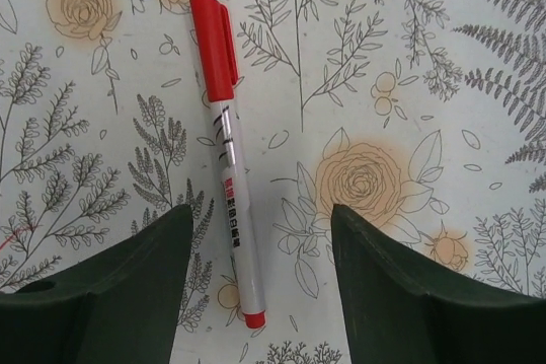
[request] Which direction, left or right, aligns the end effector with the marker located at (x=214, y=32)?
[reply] Left.
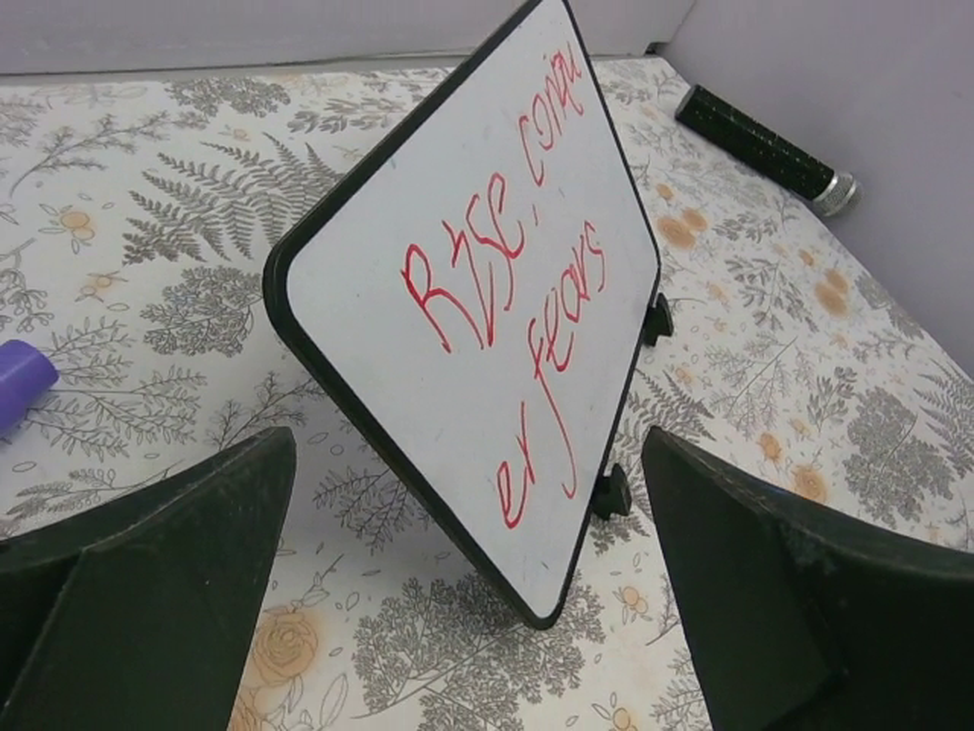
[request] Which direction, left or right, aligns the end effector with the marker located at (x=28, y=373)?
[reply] Left.
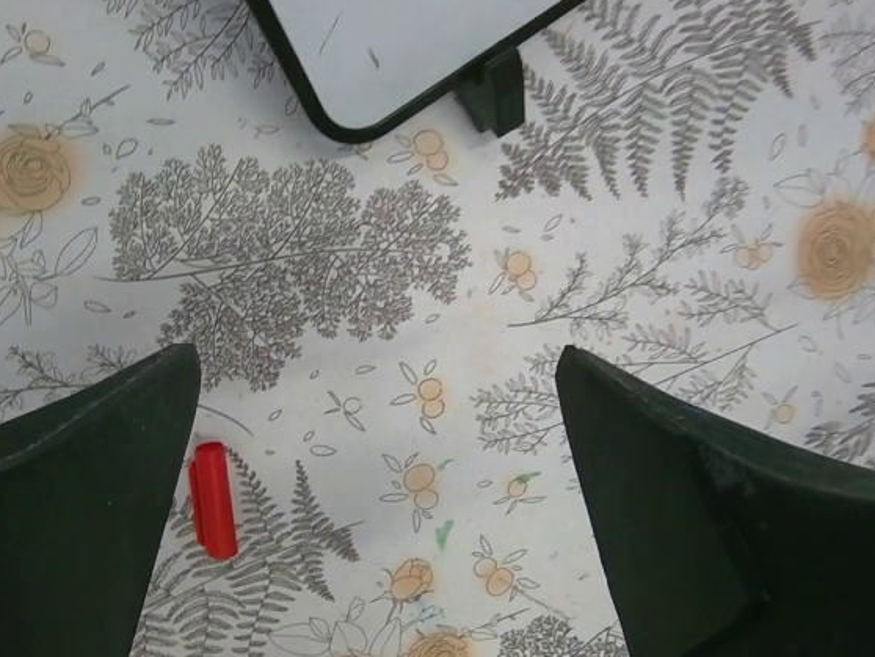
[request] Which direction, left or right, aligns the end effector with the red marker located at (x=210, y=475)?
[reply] Left.
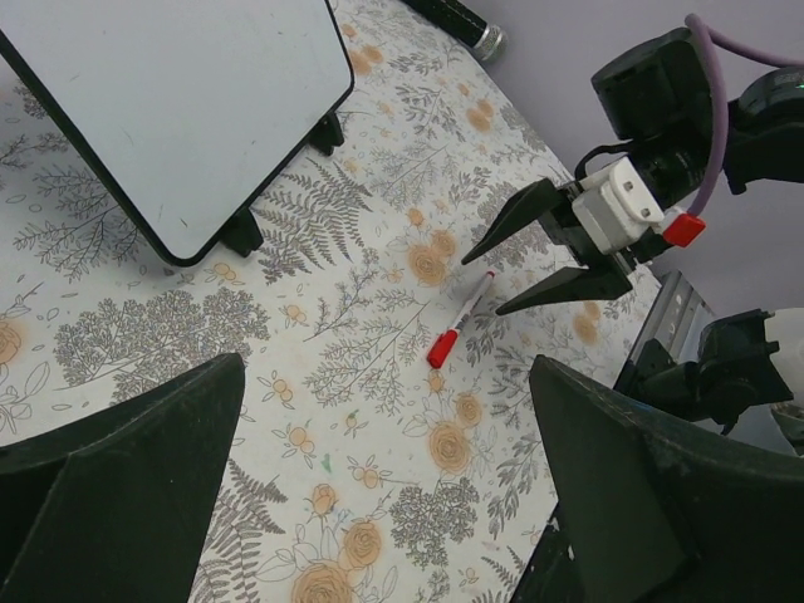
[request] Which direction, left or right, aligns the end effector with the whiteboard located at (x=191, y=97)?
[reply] Left.
